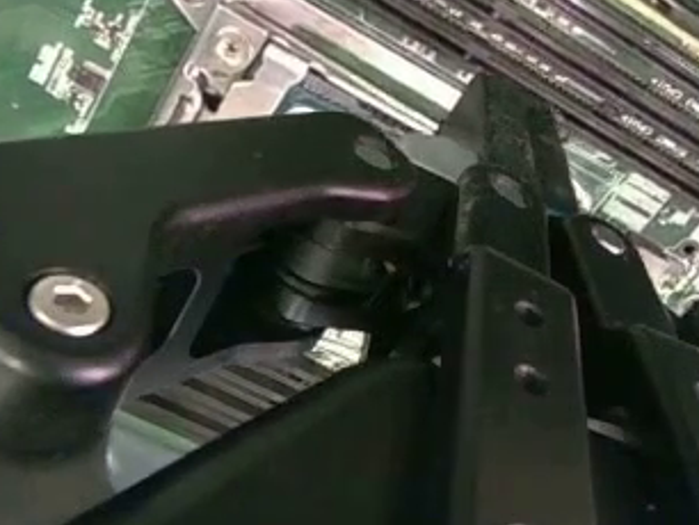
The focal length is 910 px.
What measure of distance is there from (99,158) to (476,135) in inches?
2.61

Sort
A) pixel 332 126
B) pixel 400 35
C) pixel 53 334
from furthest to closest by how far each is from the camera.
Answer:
pixel 400 35
pixel 332 126
pixel 53 334

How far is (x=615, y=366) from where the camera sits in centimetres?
10.1

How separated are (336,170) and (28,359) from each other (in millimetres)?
46

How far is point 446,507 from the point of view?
68 mm

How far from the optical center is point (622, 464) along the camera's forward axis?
0.294 ft

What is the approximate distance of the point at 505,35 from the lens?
181mm

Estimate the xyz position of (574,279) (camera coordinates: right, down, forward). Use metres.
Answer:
(0.029, 0.002, 0.113)

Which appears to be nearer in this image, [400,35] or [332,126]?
[332,126]

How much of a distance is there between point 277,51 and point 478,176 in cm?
7.9

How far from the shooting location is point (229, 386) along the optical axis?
242 mm

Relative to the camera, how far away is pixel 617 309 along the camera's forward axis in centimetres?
10.7

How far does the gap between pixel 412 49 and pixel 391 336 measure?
0.091m

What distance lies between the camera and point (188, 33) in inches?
7.49

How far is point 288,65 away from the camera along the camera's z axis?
185mm

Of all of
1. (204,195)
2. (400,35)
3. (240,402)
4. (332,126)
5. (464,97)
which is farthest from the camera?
(240,402)

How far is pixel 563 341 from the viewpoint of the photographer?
0.090 metres

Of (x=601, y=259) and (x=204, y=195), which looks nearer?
(x=204, y=195)

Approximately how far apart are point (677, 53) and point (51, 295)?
15.0 centimetres

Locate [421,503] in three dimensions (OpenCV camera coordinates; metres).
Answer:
(0.006, 0.019, 0.073)

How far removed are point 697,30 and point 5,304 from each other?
0.155 metres

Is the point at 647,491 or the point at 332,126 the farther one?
the point at 332,126

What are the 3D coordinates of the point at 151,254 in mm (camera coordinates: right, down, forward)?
(-17, -1, 83)
